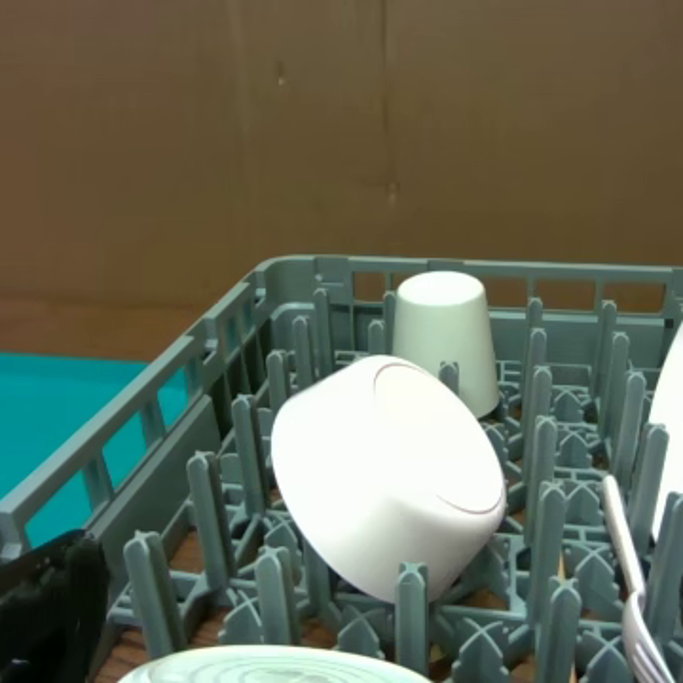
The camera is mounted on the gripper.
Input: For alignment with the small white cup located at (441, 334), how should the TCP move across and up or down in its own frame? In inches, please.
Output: 1.1 right, then 3.5 down
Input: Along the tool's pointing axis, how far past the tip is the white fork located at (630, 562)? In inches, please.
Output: 5.9
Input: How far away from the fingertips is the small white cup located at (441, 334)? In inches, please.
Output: 11.8
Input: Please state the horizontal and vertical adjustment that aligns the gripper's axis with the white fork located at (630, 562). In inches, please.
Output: 4.4 right, then 5.8 down
